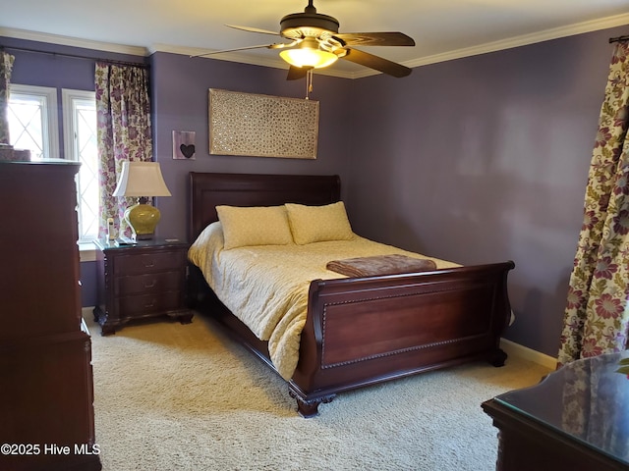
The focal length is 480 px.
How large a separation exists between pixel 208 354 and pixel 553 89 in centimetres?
306

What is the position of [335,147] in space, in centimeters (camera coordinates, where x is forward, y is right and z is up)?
(507, 23, 94)

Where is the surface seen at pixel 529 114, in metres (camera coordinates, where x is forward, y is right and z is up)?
(3.46, 1.56, 0.88)

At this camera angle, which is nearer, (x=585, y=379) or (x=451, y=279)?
(x=585, y=379)

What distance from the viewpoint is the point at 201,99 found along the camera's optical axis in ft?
14.0

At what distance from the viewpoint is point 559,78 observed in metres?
3.27

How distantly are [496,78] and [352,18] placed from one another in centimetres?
129

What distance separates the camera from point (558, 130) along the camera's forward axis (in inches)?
129

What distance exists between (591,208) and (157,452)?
9.32 ft

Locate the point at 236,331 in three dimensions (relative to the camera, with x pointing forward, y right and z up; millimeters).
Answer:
(3588, -589, -722)

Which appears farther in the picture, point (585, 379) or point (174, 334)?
point (174, 334)

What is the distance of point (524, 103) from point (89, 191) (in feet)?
12.0

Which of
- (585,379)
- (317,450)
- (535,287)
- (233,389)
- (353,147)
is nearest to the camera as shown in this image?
(585,379)

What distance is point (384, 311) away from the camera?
2.82 metres

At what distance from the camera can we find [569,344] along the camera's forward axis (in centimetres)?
308

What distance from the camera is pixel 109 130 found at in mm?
4129

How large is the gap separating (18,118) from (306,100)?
252 centimetres

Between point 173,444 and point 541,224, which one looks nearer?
point 173,444

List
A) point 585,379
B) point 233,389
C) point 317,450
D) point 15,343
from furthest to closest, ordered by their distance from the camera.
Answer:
1. point 233,389
2. point 317,450
3. point 15,343
4. point 585,379

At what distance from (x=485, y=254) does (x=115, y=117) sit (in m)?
3.32

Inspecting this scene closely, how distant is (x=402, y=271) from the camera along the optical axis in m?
3.04

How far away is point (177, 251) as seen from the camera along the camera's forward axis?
3988mm

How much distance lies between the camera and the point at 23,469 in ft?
6.23
